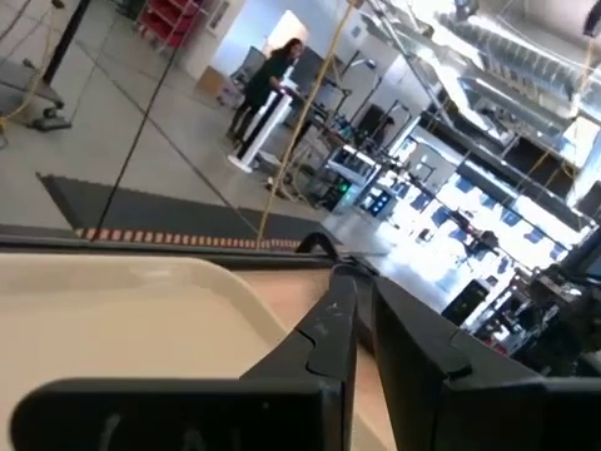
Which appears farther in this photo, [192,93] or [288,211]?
[192,93]

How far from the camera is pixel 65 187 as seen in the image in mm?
2059

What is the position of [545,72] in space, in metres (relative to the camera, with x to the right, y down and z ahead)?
(2.374, -1.488, 3.782)

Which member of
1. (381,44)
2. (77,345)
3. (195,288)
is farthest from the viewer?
(381,44)

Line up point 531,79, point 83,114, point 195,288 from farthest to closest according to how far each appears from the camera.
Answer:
point 531,79 > point 83,114 > point 195,288

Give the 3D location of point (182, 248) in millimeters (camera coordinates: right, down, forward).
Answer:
(-130, 26, 457)

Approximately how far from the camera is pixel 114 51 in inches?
191.05

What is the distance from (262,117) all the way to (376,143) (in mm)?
1514

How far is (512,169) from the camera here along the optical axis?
14.455 feet

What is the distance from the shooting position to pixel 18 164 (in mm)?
1988

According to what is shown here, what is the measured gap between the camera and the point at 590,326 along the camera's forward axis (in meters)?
0.48

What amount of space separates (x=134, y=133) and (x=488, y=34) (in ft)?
11.46

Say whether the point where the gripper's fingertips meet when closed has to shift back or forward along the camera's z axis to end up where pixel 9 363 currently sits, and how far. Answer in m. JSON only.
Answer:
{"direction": "forward", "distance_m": 0.143}

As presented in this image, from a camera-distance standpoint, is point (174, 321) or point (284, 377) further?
point (174, 321)

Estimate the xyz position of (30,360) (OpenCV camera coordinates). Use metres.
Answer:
(-0.170, 0.085, 0.262)

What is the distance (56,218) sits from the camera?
180.9cm

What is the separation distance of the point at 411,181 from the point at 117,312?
187.98 inches

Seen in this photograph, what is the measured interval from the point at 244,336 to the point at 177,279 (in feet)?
0.29

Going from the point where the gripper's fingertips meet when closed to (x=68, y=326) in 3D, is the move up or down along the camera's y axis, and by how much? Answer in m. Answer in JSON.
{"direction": "down", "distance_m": 0.053}

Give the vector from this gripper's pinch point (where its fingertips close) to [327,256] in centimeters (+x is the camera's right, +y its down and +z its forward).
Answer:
(3.5, 3.7, 64.1)

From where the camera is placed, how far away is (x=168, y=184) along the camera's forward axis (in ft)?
9.31

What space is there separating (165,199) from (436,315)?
2.71 m

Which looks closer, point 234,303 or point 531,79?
point 234,303

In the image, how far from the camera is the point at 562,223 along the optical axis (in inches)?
163.79

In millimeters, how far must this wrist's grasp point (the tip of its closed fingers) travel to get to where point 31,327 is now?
267

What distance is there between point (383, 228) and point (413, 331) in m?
4.96

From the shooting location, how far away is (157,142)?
342.4 centimetres
